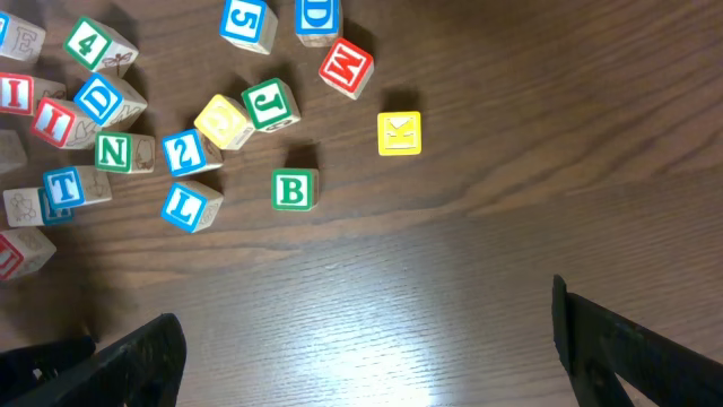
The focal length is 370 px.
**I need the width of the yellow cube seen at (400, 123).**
1.2 inches.

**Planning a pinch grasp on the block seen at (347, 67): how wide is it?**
1.3 inches.

